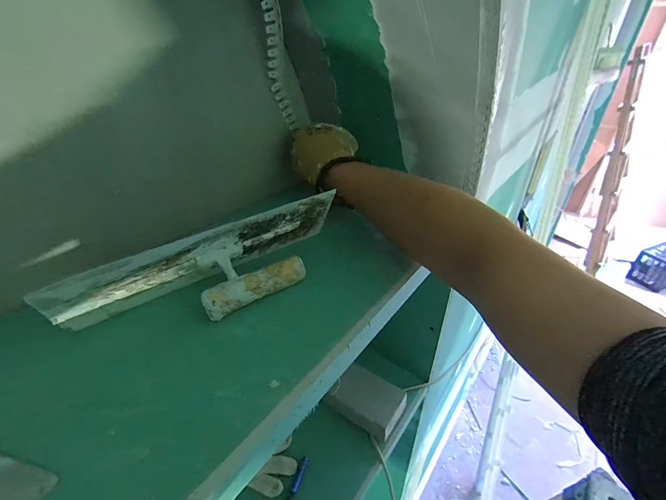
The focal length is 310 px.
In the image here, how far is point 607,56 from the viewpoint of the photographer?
140.2cm

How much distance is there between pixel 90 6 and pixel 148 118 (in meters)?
0.11

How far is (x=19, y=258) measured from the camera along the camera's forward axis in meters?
0.31

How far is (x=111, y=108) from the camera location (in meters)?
0.36

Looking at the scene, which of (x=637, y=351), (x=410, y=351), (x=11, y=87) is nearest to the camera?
(x=637, y=351)

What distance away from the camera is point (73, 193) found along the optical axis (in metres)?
0.35

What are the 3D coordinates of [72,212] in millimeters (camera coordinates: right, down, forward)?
(-293, -42, 351)

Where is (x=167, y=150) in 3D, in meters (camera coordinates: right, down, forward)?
(-0.228, -0.137, 0.430)

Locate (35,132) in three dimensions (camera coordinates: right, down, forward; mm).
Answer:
(-296, -117, 312)

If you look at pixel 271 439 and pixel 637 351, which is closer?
pixel 637 351

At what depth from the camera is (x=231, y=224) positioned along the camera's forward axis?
322 mm

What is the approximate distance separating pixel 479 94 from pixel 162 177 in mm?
425

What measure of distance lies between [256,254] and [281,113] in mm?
257

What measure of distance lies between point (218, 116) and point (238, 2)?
14.3cm

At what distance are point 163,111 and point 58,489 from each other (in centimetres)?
40.3

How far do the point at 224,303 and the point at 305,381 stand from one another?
4.36 inches

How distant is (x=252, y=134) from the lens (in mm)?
503

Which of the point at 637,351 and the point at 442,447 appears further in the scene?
the point at 442,447

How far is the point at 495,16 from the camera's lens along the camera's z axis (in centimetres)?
30.1

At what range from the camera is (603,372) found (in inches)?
6.99

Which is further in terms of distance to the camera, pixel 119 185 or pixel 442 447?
pixel 442 447

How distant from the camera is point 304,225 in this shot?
0.41 metres

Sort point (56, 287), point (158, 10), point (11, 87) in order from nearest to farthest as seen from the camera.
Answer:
point (56, 287)
point (11, 87)
point (158, 10)
